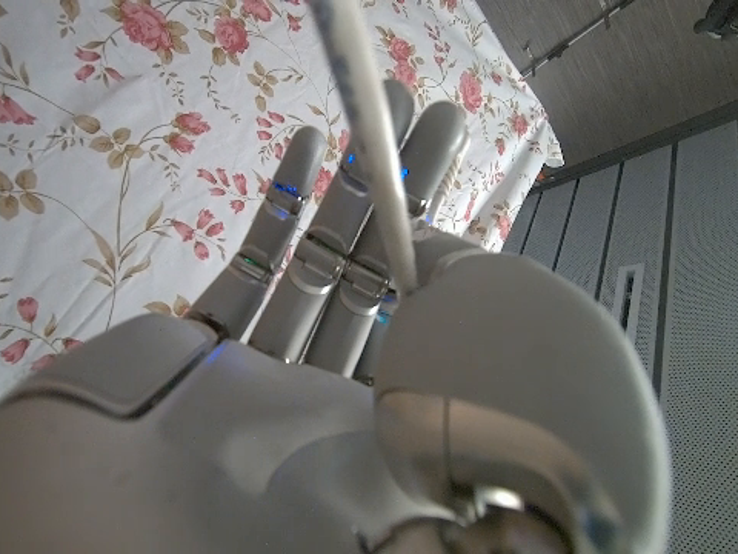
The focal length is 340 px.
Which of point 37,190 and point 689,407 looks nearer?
point 37,190

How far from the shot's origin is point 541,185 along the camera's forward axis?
87.74 inches

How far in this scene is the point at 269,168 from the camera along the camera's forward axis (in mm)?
481

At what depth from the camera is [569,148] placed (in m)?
2.020

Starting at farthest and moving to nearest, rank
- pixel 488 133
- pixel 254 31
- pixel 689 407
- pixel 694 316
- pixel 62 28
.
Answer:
1. pixel 694 316
2. pixel 689 407
3. pixel 488 133
4. pixel 254 31
5. pixel 62 28

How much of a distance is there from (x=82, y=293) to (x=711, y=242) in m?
1.762

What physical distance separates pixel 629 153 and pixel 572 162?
25.0 cm

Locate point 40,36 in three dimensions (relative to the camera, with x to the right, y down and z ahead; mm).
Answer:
(-349, -236, 338)

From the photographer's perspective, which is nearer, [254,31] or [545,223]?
[254,31]

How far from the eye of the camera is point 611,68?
171.8 centimetres

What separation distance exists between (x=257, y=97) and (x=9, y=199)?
1.015 feet

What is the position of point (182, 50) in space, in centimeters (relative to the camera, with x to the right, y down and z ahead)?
(-24.2, -26.9, 42.7)

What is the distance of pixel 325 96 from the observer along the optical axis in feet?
1.827

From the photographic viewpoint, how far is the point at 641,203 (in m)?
1.630

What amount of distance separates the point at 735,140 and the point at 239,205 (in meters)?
2.015

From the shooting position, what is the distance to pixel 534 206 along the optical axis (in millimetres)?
2149

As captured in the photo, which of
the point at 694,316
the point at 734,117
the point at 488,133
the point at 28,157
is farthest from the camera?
the point at 734,117

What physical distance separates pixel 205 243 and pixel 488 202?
0.616 metres

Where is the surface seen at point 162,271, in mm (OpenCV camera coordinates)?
(-245, -6, 381)

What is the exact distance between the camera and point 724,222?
52.19 inches

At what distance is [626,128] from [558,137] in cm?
28.4

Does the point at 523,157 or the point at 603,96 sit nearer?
the point at 523,157

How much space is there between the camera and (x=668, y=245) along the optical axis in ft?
4.591
